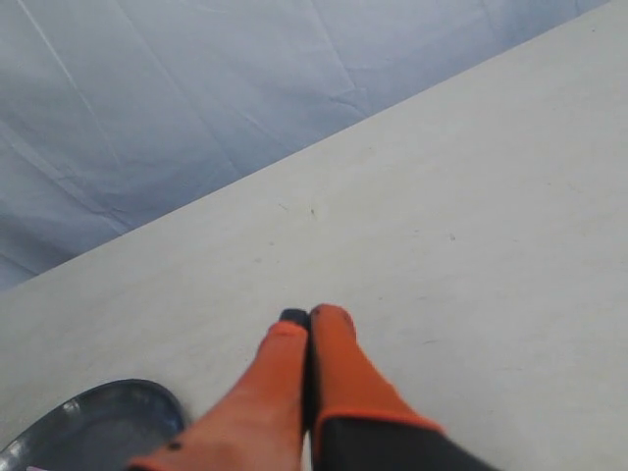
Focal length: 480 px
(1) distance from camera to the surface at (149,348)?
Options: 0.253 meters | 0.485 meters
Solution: 0.485 meters
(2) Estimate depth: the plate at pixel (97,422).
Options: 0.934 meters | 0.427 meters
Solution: 0.427 meters
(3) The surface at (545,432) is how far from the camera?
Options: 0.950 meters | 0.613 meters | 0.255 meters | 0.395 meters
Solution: 0.255 meters
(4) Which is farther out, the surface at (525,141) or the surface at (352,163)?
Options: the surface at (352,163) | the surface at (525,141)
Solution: the surface at (352,163)
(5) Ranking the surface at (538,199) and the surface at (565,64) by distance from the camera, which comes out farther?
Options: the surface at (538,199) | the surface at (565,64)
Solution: the surface at (565,64)
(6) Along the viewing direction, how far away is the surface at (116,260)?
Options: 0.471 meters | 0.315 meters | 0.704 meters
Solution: 0.704 meters
